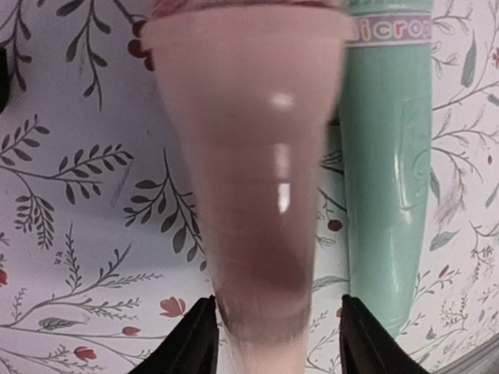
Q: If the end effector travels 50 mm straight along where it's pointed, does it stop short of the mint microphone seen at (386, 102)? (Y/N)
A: N
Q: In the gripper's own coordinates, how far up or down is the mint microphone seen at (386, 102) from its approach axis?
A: up 67 mm
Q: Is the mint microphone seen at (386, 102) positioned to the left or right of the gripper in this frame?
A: right
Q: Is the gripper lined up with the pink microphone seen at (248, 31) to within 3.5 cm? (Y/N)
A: N
